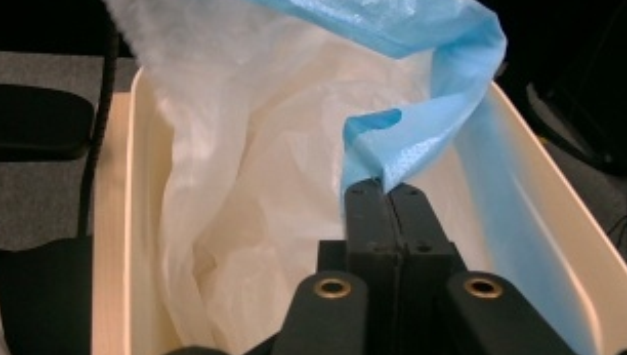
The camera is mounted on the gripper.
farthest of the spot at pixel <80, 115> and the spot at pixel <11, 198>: spot at pixel <11, 198>
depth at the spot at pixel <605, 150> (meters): 1.70
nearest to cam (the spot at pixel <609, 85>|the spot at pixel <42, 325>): spot at pixel <42, 325>
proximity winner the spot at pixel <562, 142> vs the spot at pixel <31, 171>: spot at pixel <31, 171>
